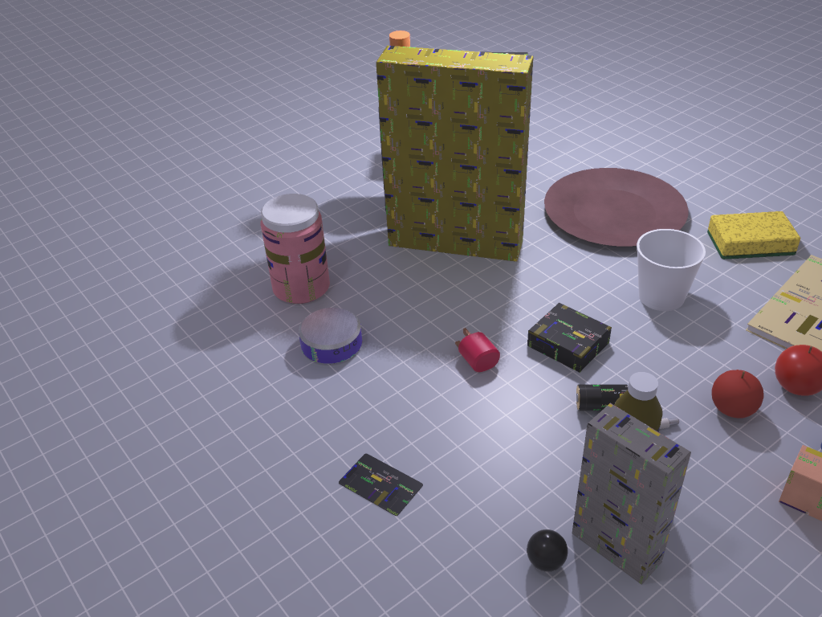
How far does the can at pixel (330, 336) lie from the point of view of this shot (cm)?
Roughly 114.6 cm
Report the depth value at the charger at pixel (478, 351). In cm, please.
Roughly 111.3 cm
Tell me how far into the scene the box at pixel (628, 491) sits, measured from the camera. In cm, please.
Roughly 82.5 cm
